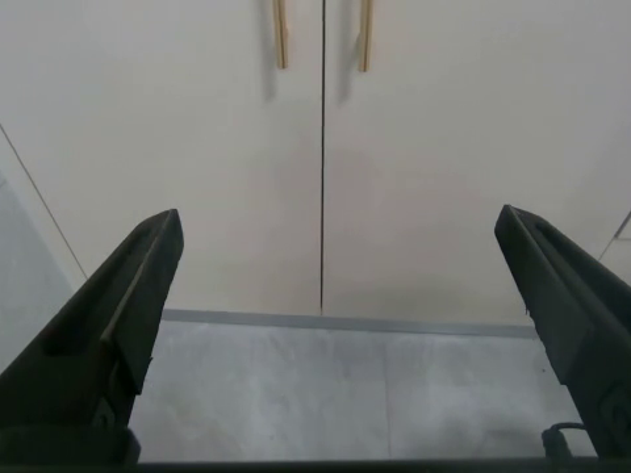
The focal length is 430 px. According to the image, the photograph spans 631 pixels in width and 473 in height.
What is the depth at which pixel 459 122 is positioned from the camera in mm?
474

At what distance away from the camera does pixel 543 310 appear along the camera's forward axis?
102 millimetres

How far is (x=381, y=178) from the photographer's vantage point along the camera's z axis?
52.9cm

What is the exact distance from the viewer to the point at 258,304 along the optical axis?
70.7 centimetres

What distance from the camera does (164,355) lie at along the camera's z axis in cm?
77.6

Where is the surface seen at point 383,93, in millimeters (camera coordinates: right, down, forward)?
(72, -153, 454)

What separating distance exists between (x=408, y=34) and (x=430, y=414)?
59.0 centimetres

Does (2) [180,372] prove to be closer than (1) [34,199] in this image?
No

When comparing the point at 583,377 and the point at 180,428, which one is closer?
the point at 583,377

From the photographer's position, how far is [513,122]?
18.56 inches

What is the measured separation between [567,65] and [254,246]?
43.6 centimetres

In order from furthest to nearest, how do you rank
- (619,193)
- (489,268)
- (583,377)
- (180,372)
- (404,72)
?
(180,372) → (489,268) → (619,193) → (404,72) → (583,377)

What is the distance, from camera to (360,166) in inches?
20.40

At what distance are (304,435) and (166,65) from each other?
22.88 inches

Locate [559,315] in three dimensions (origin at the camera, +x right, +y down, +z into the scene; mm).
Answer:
(55, 18, 95)

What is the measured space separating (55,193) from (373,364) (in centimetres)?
58.0

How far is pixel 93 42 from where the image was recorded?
42.8 centimetres

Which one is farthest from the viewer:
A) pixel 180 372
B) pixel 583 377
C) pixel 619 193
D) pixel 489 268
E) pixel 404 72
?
pixel 180 372

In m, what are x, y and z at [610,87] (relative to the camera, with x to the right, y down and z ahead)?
(0.308, -0.156, 0.440)

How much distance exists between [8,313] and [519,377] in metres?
0.826

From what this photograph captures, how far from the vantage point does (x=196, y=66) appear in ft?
1.447

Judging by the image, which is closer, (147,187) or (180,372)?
(147,187)

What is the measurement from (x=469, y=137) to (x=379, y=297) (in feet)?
0.989
